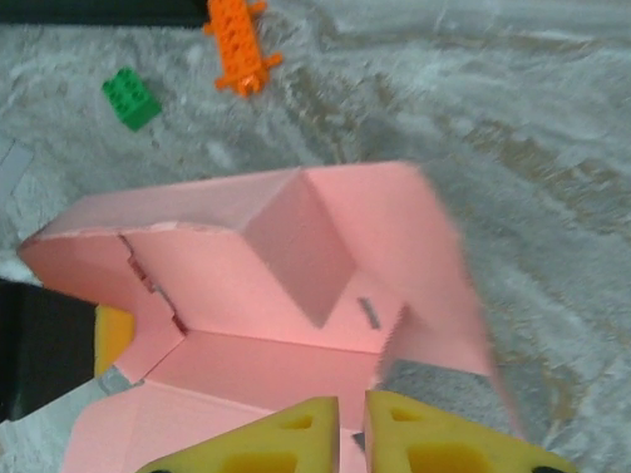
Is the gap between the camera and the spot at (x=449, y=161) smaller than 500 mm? Yes
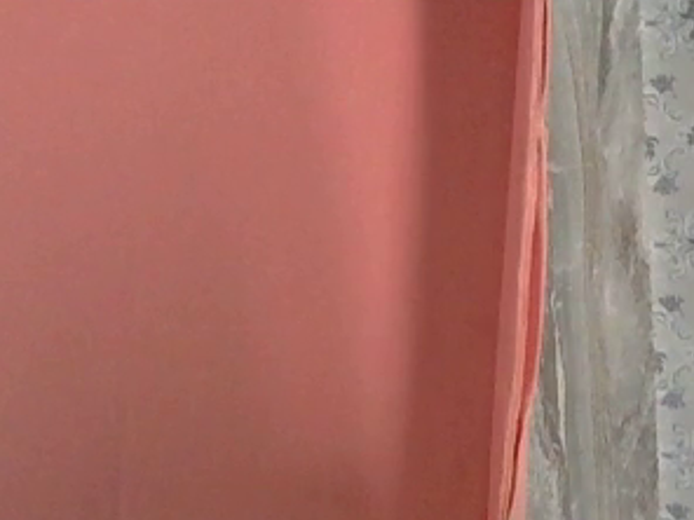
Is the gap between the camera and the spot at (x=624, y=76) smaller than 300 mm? No
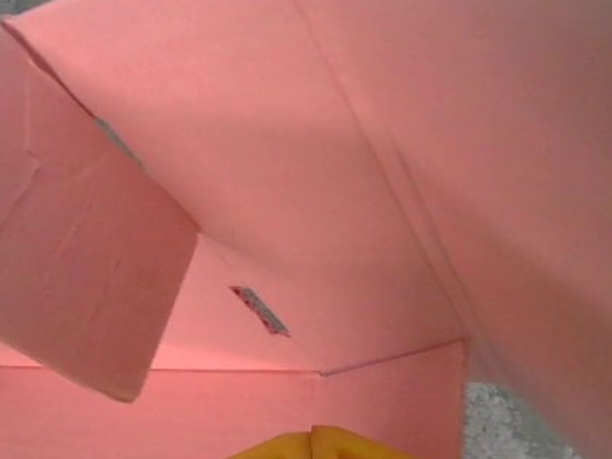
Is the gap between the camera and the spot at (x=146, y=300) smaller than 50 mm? No
